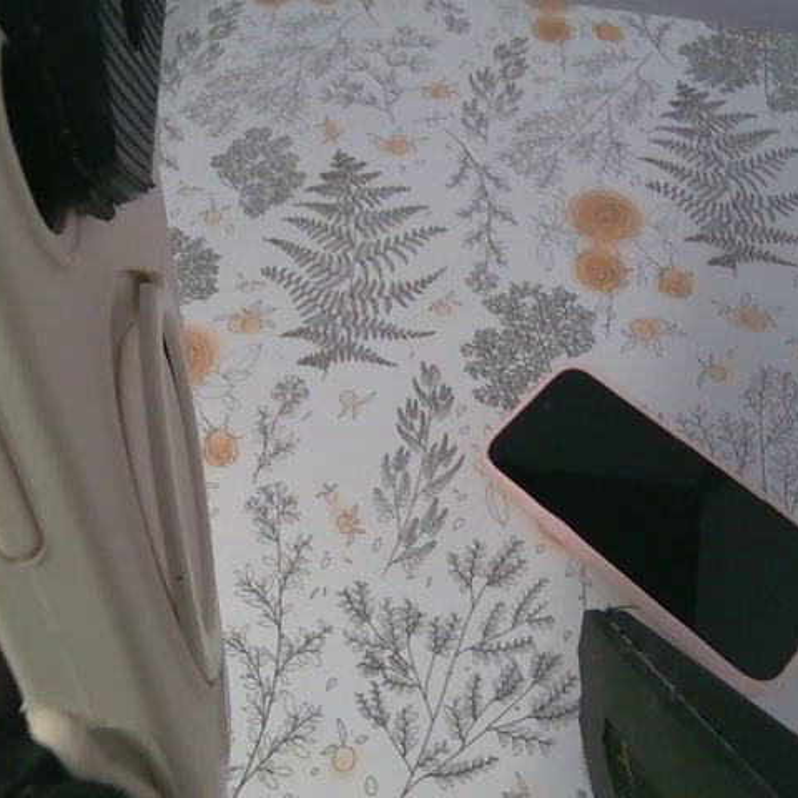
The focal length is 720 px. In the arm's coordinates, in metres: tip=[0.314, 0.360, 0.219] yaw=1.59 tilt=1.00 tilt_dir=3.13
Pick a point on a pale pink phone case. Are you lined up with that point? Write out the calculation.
Pale pink phone case: at (579, 547)
Going straight down, the gripper lands at: (369, 777)
Error right in the image ≈ 0.089 m
Error up in the image ≈ 0.088 m
Image right, in the arm's axes = (cos(yaw), sin(yaw)) = (cos(1.59), sin(1.59)) = (-0.019, 1.000)
Image up, in the arm's axes = (-sin(yaw), cos(yaw)) = (-1.000, -0.019)
Move = error right × image right + error up × image up = 0.089 × (-0.019, 1.000) + 0.088 × (-1.000, -0.019) = (-0.090, 0.087) m
Target = tip + move = (0.314, 0.360) + (-0.090, 0.087) = (0.224, 0.447) m
Length of the move = √((-0.090)² + 0.087²) = 0.125 m
Lined up (within 0.02 m)? 0.125 ≥ 0.02, so no
